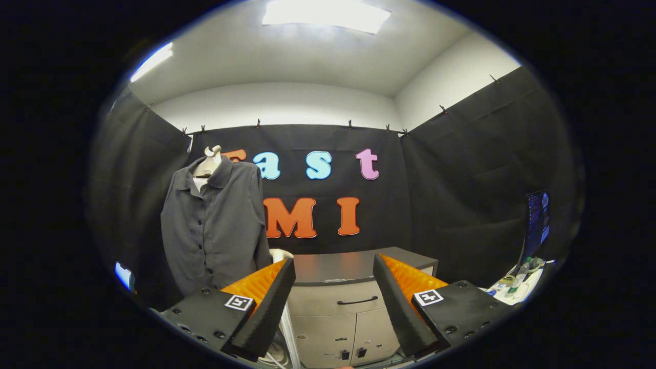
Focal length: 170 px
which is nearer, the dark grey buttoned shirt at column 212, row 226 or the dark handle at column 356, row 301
the dark handle
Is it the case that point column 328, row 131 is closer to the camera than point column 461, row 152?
no
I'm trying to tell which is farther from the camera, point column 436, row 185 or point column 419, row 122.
point column 419, row 122
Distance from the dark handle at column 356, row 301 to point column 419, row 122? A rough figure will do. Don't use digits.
two hundred twenty-four centimetres
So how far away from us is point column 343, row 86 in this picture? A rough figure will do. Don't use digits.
two hundred sixteen centimetres
